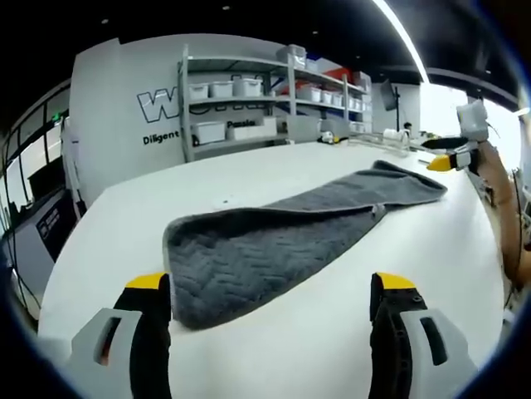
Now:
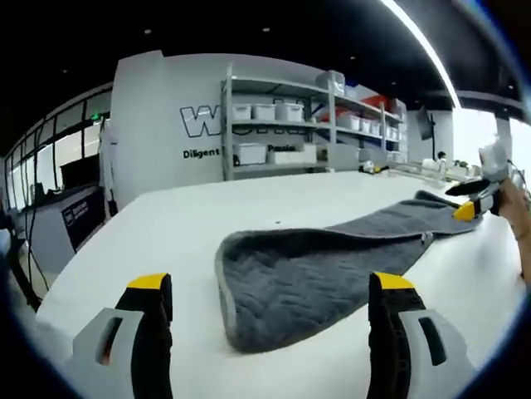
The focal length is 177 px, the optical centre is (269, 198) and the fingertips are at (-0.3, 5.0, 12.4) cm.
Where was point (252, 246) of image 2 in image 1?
[193, 230]
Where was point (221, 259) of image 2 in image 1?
[166, 246]
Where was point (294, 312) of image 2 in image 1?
[227, 291]
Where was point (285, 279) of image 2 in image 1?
[222, 259]
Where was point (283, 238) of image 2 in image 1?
[220, 220]
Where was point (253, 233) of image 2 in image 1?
[191, 219]
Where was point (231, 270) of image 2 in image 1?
[176, 255]
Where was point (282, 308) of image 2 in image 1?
[218, 287]
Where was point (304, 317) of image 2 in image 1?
[235, 295]
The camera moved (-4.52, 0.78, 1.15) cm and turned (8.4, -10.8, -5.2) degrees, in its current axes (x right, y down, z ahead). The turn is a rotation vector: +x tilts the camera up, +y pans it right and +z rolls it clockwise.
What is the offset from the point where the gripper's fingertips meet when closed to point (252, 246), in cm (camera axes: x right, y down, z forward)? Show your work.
In image 1: (193, 230)
Lens distortion: too large to triangulate
Depth: about 22.0 cm
Right of the camera: about -2.2 cm
Down from the camera: about 6.1 cm
Offset = (right, down, depth) - fingertips = (-2.2, 6.1, 22.0) - (-0.3, 5.0, 12.4) = (-1.9, 1.1, 9.6) cm
If I closed now, would that point be between the fingertips? no
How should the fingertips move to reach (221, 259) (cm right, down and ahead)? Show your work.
In image 1: (166, 246)
Lens distortion: too large to triangulate
Depth: about 19.9 cm
Right of the camera: about -5.8 cm
Down from the camera: about 7.3 cm
Offset = (right, down, depth) - fingertips = (-5.8, 7.3, 19.9) - (-0.3, 5.0, 12.4) = (-5.5, 2.3, 7.5) cm
If I closed now, would that point be between the fingertips? no
